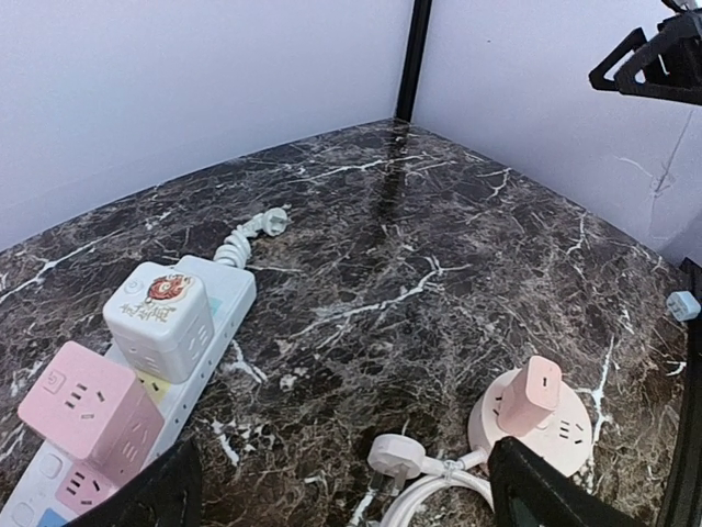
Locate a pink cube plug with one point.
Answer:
[87,422]

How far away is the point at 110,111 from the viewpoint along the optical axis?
0.413m

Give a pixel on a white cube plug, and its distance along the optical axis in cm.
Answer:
(162, 318), 20.8 cm

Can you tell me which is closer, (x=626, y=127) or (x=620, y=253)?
(x=620, y=253)

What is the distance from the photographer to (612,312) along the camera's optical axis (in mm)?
382

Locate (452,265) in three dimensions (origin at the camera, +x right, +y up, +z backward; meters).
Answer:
(0.127, 0.000, -0.420)

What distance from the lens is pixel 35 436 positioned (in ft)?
0.679

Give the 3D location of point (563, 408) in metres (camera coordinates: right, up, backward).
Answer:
(0.176, -0.114, -0.249)

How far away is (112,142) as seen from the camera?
1.436 feet

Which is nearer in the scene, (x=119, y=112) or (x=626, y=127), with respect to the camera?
(x=119, y=112)

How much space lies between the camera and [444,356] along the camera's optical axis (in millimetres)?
320

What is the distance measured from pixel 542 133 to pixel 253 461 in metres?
0.760

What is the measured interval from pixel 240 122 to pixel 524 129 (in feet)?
1.856

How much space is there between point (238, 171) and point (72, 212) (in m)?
0.259

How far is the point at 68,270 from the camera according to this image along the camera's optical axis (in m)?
0.346

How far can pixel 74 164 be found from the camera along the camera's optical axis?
0.410 metres

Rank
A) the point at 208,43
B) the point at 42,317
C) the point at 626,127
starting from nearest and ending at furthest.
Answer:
the point at 42,317, the point at 208,43, the point at 626,127

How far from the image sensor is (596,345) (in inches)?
13.39

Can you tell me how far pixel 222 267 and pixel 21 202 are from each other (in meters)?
0.333
